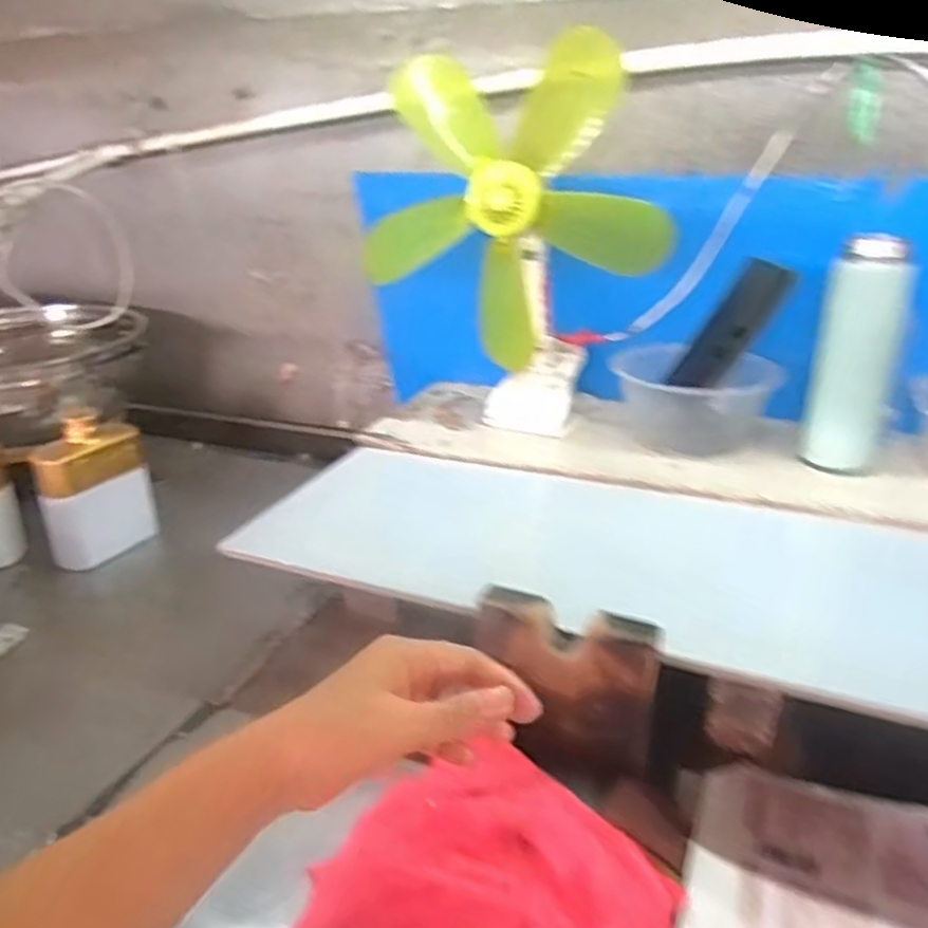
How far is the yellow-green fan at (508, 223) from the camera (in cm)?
76.9
